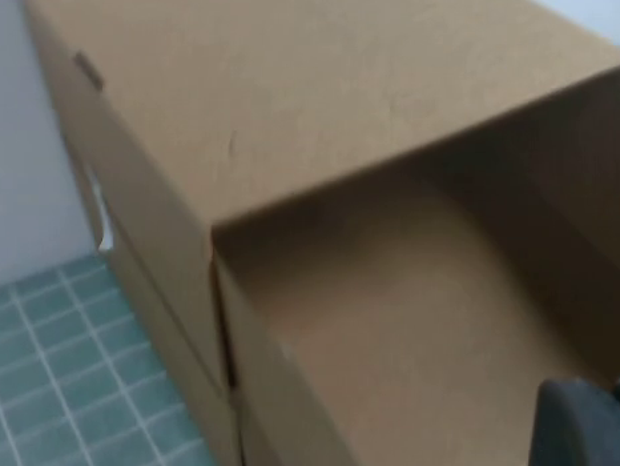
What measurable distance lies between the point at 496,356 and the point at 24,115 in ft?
1.383

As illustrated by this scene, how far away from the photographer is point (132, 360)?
0.678 meters

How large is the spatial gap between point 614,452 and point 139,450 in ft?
1.828

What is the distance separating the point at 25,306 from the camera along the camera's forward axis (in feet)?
2.402

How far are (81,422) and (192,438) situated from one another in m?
0.091

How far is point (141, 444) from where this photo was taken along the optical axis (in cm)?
61.2

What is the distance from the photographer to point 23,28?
613mm

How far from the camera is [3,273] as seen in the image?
742 millimetres

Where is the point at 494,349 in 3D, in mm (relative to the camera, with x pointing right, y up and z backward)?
(111, -70, -487)

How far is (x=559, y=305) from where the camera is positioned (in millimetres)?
509

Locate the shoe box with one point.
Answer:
[308, 59]

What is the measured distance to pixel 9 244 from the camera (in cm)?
72.7

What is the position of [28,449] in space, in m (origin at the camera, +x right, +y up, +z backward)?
(-0.216, -0.166, -0.610)

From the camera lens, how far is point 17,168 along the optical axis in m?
0.684
